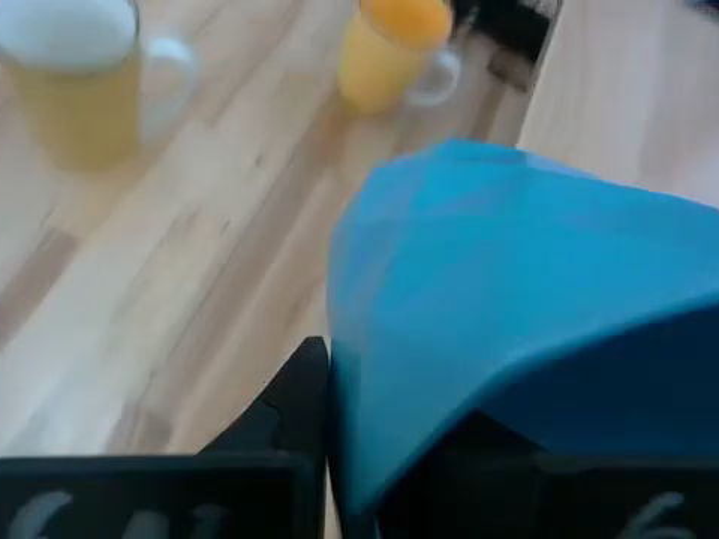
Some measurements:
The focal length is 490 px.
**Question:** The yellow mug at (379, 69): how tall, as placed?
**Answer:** It's 100 millimeters tall.

